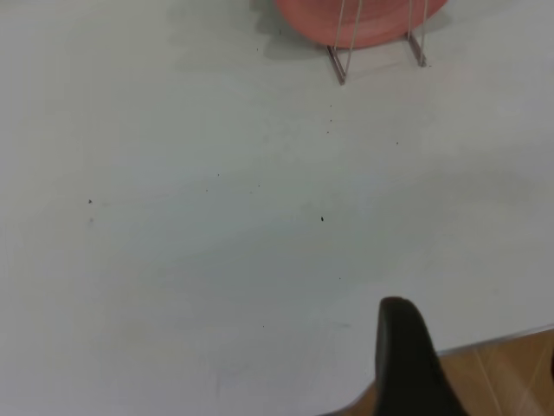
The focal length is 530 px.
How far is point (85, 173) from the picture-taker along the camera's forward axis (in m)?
0.511

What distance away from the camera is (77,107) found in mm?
546

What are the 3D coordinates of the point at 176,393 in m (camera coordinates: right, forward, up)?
(-0.083, 0.416, -0.139)

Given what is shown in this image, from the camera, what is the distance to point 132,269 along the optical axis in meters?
0.464

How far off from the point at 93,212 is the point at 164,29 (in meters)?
0.228

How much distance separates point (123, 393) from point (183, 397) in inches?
1.90

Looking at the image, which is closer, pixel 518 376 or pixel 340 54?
pixel 518 376

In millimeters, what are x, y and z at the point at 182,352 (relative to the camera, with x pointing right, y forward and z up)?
(-81, 429, -111)

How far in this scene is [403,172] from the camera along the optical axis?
0.492 m

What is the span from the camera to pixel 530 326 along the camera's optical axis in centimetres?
42.3

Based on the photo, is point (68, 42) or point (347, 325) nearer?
point (347, 325)

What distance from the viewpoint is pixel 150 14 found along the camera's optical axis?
59.9 cm

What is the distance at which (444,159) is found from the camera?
1.625ft

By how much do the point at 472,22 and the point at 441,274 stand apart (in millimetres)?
290

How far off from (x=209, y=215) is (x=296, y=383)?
6.57 inches

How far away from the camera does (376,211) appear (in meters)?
0.476

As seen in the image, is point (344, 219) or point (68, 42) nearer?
point (344, 219)

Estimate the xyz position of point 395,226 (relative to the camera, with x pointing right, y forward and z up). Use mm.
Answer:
(99, 468, -11)

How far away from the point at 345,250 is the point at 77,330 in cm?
23.5

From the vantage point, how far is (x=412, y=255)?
45.5 cm

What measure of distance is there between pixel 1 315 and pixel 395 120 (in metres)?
0.395
